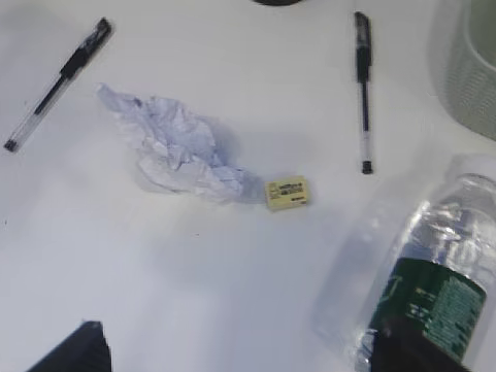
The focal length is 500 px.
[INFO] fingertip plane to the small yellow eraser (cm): 26.9
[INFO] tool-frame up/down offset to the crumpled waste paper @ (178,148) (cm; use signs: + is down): 2.5
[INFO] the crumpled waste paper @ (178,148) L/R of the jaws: left
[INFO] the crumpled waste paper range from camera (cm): 36.3
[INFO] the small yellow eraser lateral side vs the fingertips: right
